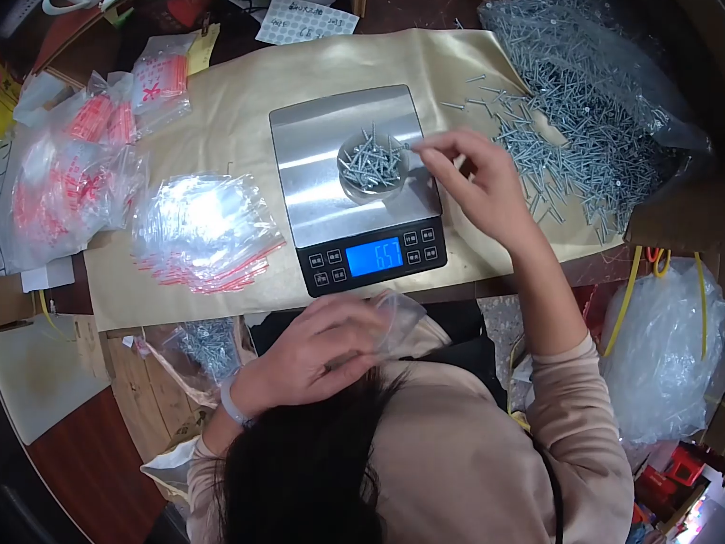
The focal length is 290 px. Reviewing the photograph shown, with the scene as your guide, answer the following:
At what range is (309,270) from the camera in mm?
319

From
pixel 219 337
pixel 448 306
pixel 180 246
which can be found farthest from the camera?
pixel 219 337

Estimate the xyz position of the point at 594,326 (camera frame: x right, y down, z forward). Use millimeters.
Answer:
(559, 134, 533)

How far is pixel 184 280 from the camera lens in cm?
31.8

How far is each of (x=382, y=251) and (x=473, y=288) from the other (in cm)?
12.9

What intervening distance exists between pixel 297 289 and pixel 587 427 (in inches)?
13.73

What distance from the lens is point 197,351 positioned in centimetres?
51.0

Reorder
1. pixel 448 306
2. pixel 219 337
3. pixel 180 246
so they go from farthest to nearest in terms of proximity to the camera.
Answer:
pixel 219 337, pixel 448 306, pixel 180 246

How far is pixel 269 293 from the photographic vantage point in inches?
13.23

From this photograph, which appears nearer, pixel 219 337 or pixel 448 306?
pixel 448 306

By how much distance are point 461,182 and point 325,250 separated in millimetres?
161

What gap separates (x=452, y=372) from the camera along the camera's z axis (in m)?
0.321

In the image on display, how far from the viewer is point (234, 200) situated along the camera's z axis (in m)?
0.316

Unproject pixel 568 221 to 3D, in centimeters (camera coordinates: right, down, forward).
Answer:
(29.9, -7.3, 34.2)

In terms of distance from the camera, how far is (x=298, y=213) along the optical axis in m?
0.294

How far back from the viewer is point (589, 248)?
0.350 metres

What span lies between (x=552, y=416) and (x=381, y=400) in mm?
178

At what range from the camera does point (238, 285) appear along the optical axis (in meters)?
0.330

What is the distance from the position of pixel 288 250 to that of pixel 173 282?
16.5 cm

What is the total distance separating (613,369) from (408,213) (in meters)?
0.528

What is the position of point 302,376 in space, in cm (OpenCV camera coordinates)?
(-4.5, 7.8, 20.7)
